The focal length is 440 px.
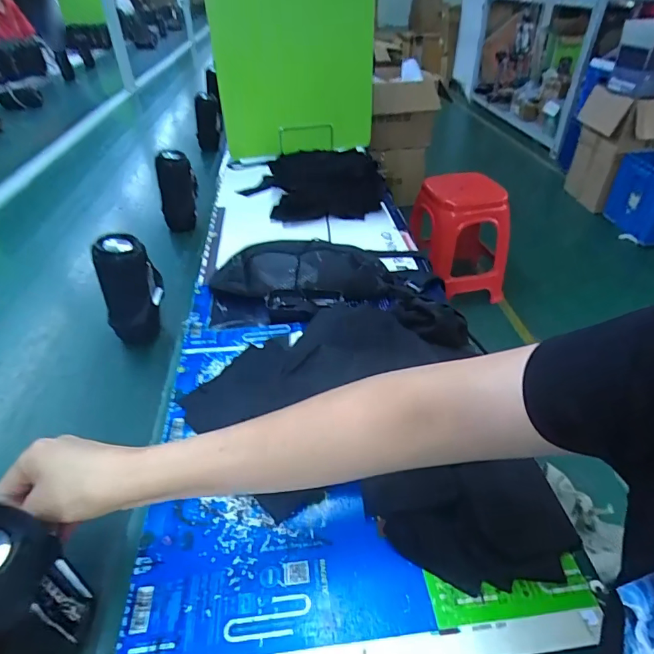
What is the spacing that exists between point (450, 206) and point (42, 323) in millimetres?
1373

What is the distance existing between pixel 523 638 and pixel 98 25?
2235mm

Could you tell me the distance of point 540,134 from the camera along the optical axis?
8.148 ft

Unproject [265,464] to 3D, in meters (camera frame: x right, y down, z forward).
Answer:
(-0.046, 0.102, 0.327)

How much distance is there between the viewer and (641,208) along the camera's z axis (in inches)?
71.30

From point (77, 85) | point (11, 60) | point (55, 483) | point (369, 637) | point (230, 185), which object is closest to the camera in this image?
point (55, 483)

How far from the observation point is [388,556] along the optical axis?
1.251ft

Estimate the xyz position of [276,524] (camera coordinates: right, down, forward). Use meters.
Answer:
(-0.046, 0.181, 0.403)

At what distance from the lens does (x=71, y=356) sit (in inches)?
23.38

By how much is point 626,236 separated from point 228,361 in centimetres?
202.2

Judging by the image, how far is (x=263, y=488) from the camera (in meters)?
0.338

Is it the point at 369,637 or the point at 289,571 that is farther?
the point at 289,571

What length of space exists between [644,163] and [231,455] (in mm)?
2133

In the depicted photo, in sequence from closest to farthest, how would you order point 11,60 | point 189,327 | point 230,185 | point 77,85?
point 189,327
point 230,185
point 11,60
point 77,85

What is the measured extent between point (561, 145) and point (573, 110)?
7.12 inches

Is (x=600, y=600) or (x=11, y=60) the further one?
(x=11, y=60)

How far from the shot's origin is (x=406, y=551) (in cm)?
38.1

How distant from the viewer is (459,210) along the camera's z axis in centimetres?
159.4

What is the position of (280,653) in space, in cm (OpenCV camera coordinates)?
(-3.4, 24.1, 32.4)

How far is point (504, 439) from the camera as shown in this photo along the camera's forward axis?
307 millimetres

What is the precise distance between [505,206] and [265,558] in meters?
1.530

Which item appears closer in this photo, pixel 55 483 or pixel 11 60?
pixel 55 483

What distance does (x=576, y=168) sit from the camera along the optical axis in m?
2.002
